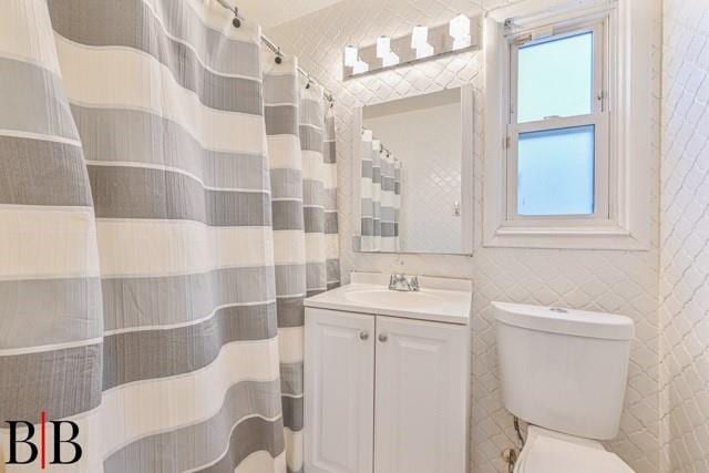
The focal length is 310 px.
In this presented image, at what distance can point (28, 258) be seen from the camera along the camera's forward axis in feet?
1.74

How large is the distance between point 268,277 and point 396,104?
113 centimetres

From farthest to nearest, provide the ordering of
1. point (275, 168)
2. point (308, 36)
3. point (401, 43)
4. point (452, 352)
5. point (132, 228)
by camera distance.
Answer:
point (308, 36) > point (401, 43) > point (275, 168) > point (452, 352) > point (132, 228)

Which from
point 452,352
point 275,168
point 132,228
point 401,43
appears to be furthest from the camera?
point 401,43

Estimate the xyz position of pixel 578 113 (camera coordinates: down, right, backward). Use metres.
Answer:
(-0.53, 0.96, -1.32)

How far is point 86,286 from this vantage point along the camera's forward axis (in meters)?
0.57

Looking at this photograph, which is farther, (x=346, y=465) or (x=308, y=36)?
(x=308, y=36)

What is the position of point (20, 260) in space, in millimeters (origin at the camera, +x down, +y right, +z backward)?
(41, -568, -525)

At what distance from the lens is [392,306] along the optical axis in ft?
4.82

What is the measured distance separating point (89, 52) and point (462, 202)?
1.39 metres

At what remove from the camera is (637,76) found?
3.90ft

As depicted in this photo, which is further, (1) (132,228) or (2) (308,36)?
(2) (308,36)

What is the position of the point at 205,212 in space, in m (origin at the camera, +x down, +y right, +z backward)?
(-0.08, -0.47, -0.96)

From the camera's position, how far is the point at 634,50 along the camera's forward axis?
1.20 m

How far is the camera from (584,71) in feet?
4.37

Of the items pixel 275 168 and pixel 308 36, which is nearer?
pixel 275 168

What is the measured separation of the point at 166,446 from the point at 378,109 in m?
1.64

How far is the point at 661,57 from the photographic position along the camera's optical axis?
116 cm

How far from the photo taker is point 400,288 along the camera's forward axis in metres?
1.51

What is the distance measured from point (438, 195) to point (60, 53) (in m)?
1.38

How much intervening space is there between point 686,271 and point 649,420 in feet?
1.98

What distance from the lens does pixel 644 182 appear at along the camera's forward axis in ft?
3.87

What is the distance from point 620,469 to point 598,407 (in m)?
0.18
